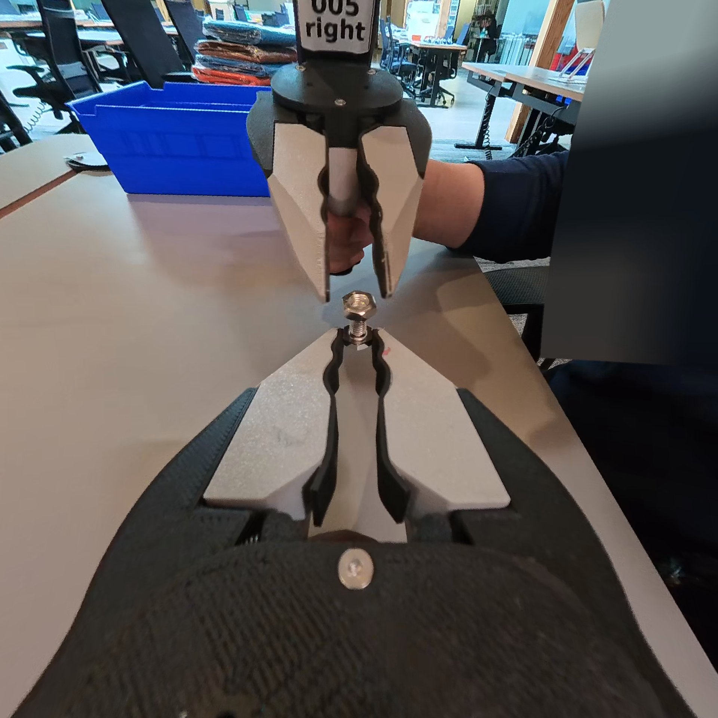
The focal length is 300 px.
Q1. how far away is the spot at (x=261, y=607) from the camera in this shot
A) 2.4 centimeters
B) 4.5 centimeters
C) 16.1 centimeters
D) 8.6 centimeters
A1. B

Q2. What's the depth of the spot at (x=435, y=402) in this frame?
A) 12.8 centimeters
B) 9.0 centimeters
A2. B

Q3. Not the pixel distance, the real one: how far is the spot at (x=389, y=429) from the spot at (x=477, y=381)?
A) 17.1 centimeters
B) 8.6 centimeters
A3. A

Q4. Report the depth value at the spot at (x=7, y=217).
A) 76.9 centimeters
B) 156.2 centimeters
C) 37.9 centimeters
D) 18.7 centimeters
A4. C

